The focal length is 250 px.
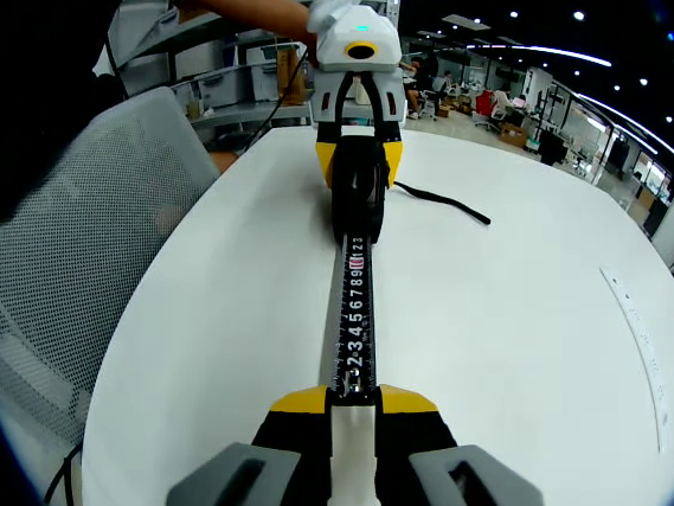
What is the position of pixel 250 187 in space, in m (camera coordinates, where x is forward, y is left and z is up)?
(0.314, 0.116, 0.087)

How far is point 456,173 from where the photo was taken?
0.362 m

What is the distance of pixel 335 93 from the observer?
214mm

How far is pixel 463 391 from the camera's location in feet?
0.419

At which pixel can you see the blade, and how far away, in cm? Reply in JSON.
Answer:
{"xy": [355, 320], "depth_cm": 14.9}

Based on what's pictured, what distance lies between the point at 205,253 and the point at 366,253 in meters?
0.155

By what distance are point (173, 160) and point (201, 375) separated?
29.8 cm

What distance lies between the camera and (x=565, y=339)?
0.469 feet

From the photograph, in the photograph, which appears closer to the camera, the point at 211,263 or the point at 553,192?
the point at 211,263

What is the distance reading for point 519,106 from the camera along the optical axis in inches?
131.17

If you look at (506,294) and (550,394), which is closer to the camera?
(550,394)

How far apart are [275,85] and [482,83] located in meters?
5.548

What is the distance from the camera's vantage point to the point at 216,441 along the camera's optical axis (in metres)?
0.105

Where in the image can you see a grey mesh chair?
[82,249]

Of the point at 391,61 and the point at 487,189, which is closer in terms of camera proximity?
the point at 391,61

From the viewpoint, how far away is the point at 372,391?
0.359ft

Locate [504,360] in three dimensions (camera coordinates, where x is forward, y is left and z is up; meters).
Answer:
(0.139, -0.120, -0.077)

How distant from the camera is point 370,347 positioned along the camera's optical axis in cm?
13.3

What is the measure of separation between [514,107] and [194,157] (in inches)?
208.35

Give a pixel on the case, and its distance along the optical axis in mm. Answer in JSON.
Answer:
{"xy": [359, 190], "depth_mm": 192}
